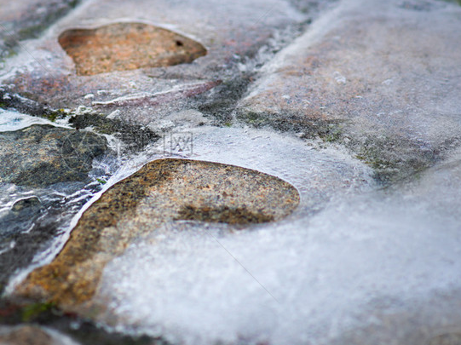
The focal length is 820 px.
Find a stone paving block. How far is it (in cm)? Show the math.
Position in the image: (156, 9)
Endpoints: (0, 81), (291, 7)
Span in pixels = sqrt((291 - 0)**2 + (81 - 7)**2) = 300 px
Physical span ~ 13.8 cm
Distance = focal length * physical span / span in pixels = 820 * 13.8 / 300 = 37.7 cm
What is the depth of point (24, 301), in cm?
26.9
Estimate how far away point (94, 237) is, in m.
0.285
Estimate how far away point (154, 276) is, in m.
0.272
